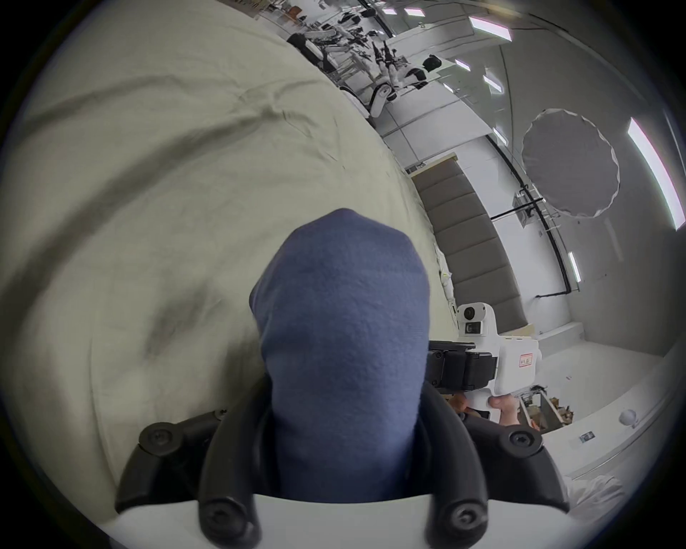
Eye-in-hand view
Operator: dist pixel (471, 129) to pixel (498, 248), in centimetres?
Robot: 249.1 cm
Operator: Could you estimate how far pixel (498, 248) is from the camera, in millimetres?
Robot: 841 mm
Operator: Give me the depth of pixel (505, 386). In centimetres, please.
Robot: 14.6 cm
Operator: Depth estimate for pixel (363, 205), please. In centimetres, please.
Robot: 30.2 cm
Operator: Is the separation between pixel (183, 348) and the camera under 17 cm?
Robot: Yes
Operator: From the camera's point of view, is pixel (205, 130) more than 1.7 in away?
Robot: Yes
